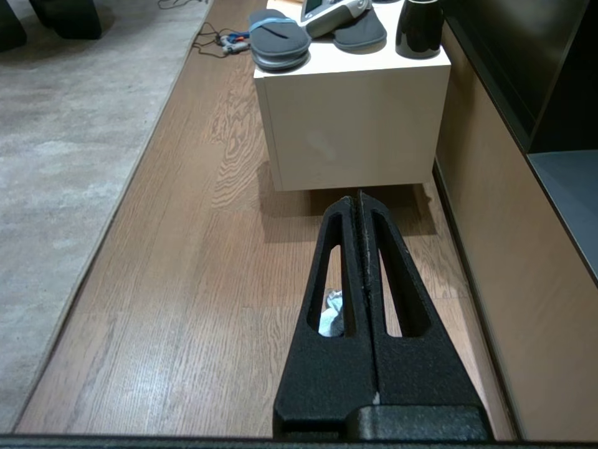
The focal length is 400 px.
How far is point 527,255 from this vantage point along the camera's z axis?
60.3 cm

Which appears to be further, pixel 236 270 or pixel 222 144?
pixel 222 144

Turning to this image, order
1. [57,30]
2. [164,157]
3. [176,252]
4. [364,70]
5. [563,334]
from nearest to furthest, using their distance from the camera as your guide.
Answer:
[563,334] → [364,70] → [176,252] → [164,157] → [57,30]

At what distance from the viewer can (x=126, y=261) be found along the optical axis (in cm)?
102.8

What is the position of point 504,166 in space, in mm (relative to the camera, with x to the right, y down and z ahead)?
(352, -100, 667)

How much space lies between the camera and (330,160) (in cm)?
91.9

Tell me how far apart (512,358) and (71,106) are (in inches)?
66.13

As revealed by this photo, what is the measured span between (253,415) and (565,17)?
2.644 ft

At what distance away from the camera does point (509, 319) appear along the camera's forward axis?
0.68m

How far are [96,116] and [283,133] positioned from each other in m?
0.98

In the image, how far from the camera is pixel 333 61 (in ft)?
2.61

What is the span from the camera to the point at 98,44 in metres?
1.96

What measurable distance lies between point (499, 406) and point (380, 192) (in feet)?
2.01

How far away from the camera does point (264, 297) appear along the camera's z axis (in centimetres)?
91.5

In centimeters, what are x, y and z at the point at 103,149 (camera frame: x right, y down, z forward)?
(-65.1, -25.0, 136.1)

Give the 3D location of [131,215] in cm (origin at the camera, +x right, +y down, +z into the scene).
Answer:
(-47.0, -2.7, 114.1)

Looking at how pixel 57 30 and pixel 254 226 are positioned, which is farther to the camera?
pixel 57 30

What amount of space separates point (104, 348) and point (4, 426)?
0.20m

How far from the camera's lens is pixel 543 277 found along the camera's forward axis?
0.56 m

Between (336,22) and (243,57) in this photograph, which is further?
(243,57)

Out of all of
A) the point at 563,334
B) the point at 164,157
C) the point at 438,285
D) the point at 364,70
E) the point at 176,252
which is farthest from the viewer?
the point at 164,157

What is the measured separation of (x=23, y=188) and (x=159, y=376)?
0.82 m

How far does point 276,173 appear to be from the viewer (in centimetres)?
95.0
